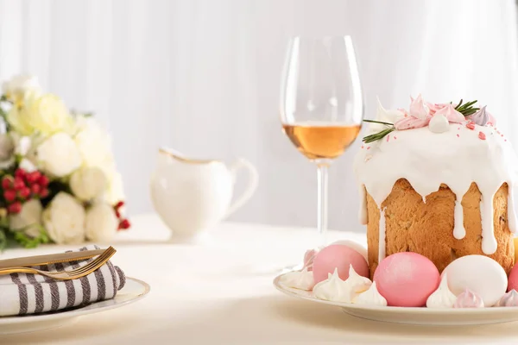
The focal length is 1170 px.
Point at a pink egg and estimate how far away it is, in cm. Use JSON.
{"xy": [407, 279], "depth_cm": 89.6}
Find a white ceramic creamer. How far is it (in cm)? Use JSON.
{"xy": [196, 192], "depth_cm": 135.1}
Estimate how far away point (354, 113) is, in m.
1.195
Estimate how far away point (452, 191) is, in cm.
94.8
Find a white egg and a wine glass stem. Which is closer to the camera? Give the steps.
White egg: at (477, 278), depth ≈ 89.6 cm
Wine glass stem: at (322, 200), depth ≈ 118.2 cm
Compare the depths: 89.6 < 118.2
Answer: white egg
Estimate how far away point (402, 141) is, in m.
0.962
